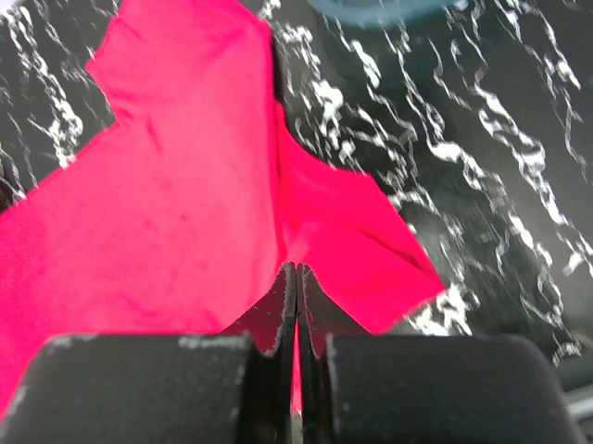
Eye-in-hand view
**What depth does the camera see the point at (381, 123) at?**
Depth: 38.5 cm.

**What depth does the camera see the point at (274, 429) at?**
Depth: 6.5 cm.

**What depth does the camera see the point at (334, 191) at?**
Depth: 39.3 cm.

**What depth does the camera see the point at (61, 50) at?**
Depth: 49.0 cm.

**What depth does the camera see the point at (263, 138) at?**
Depth: 41.1 cm.

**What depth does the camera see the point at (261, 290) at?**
Depth: 41.8 cm.

